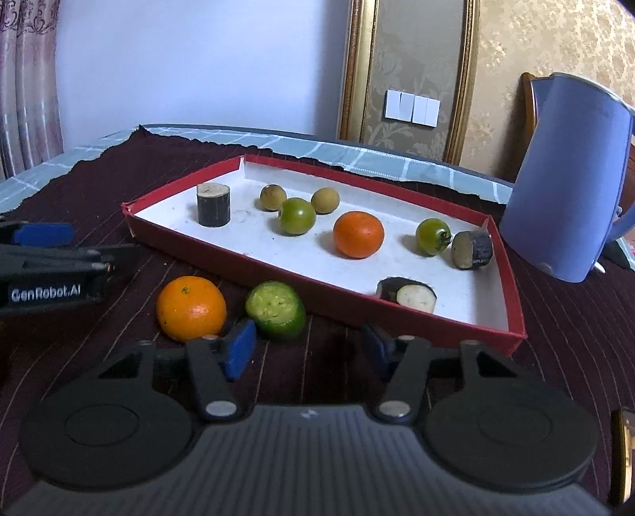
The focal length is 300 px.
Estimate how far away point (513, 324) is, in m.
0.15
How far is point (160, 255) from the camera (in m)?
0.23
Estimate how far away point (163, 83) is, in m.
0.86
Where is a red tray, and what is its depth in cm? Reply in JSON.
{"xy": [222, 258], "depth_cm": 19.5}
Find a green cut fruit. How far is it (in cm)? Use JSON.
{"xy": [276, 309], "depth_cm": 16.1}
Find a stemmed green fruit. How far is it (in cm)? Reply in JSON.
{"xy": [432, 236], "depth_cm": 24.6}
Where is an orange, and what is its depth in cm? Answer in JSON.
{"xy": [191, 308], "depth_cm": 15.3}
